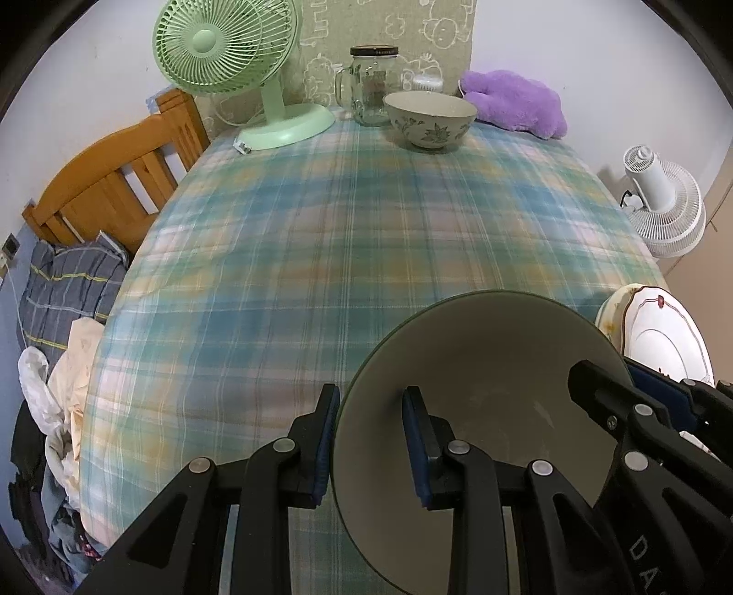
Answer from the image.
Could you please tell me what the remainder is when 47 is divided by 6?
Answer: The remainder is 5 when 47 is divided by 6.
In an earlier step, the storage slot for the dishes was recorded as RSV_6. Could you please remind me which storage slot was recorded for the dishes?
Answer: The storage slot recorded for the dishes was RSV_6.
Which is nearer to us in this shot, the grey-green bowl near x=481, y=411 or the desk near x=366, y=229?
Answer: The grey-green bowl.
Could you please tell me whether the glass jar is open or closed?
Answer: Closed, with its lid on.
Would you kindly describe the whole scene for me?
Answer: A black gripper is holding a large grey-green bowl over a table covered with a pastel checked cloth. At the far end are a green fan, a glass jar, a patterned bowl and a fluffy purple item, while plates and a white fan are on the right. A wooden chair with a cushion and some fabric stands on the left.
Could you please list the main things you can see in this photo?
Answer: I can see a table with a checked cloth, two fans, a glass jar, two bowls, some plates, a purple fluffy item, a wooden chair and a black gripper.
